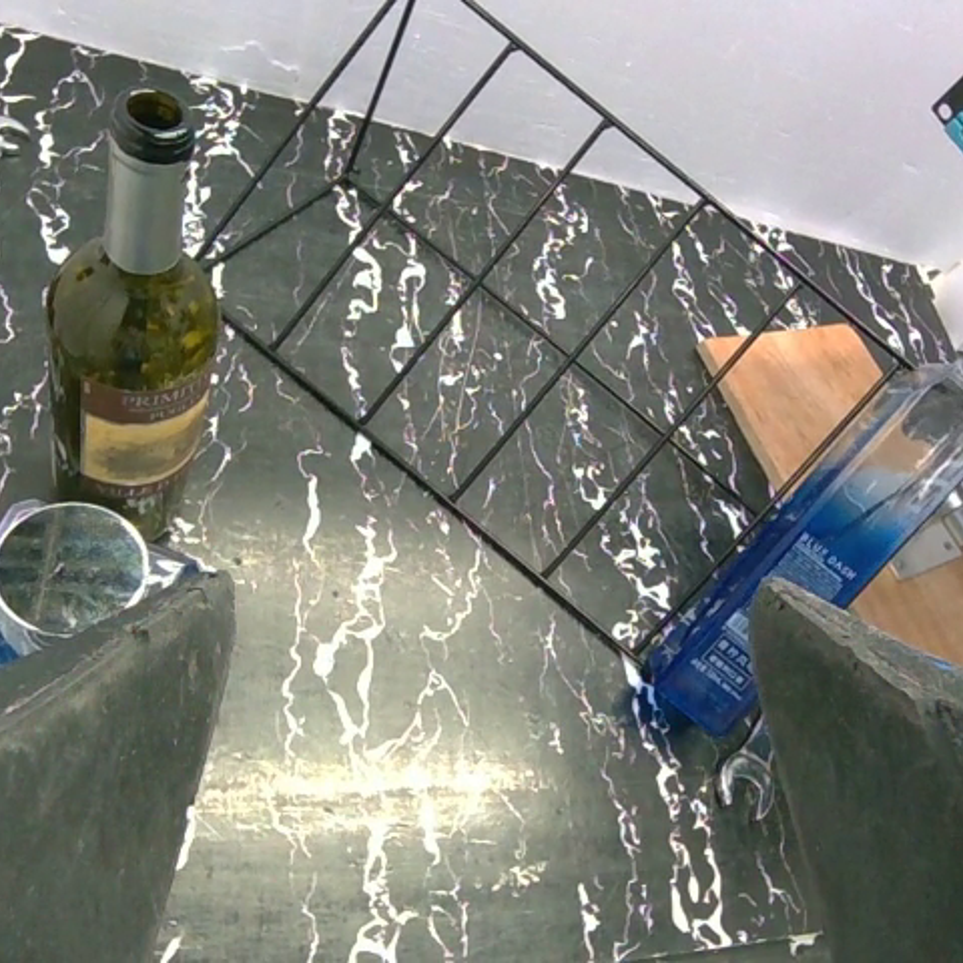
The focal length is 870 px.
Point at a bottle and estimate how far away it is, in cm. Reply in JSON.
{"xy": [131, 299], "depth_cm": 35.9}
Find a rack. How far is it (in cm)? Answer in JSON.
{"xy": [350, 185], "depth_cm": 74.3}
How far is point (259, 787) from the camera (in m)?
0.482
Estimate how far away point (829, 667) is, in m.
0.112
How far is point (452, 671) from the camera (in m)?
0.562
